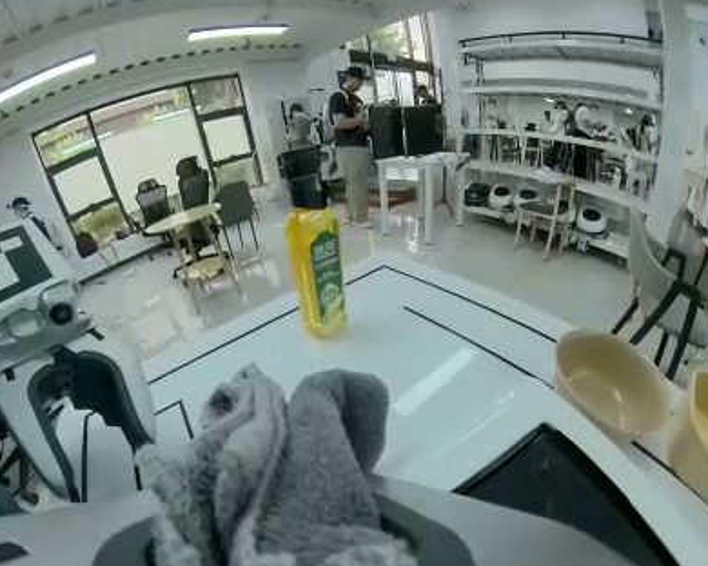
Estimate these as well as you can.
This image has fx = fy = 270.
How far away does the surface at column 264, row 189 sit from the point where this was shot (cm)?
about 486.2 cm
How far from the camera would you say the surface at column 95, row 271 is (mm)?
about 3219 mm
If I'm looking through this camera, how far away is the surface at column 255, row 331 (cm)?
about 34.9 cm
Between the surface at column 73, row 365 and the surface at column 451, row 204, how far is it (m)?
about 3.992 m
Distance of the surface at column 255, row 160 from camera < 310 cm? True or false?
false
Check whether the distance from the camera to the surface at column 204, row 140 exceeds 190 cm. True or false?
true
